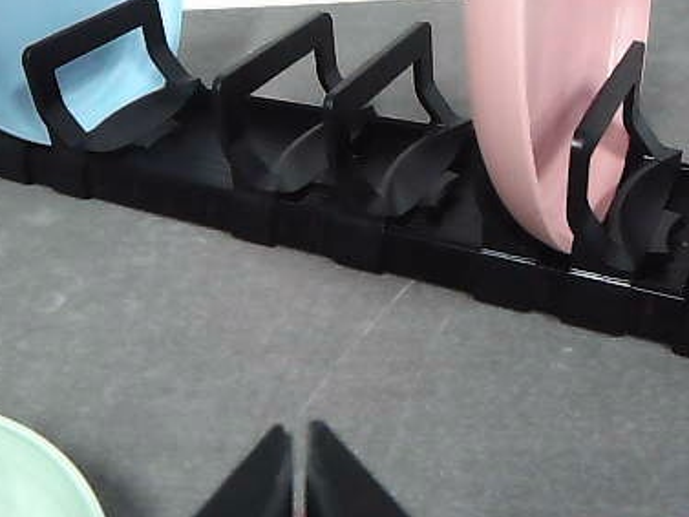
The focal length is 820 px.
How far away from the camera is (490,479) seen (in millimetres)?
269

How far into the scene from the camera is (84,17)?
483 mm

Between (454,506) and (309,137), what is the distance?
0.728 ft

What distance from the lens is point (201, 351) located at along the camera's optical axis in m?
0.327

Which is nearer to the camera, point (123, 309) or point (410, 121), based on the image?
point (123, 309)

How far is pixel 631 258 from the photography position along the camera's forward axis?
32.9 cm

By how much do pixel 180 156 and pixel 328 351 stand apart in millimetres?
185

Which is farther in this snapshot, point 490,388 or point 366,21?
point 366,21

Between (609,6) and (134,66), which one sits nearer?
(609,6)

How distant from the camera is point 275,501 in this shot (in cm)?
9.9

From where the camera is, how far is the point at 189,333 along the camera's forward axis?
33.8cm

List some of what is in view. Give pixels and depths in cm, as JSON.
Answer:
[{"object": "pink plate", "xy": [556, 21], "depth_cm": 36.5}]

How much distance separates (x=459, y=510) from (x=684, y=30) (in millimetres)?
463

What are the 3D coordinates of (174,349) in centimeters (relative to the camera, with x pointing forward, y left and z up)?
(32.9, 6.8, -3.7)

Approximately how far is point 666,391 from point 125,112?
0.325m

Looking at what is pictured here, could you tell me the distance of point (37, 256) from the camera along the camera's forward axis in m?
0.392

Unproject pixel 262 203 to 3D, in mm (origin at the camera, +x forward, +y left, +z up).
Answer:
(380, 38, 25)

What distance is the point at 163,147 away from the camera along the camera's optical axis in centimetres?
46.8
